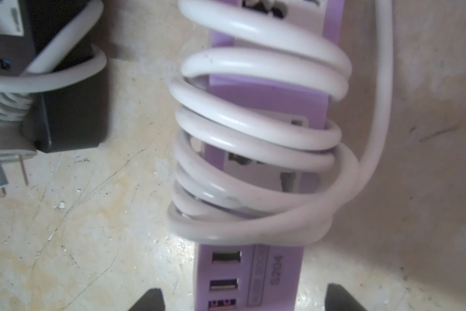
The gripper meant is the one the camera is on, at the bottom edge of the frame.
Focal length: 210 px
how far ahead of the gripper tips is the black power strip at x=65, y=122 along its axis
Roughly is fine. 75 mm
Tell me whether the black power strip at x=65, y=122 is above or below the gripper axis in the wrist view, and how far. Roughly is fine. up: 60 mm
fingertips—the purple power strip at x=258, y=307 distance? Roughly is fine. 6 mm
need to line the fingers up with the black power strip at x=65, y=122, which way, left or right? left
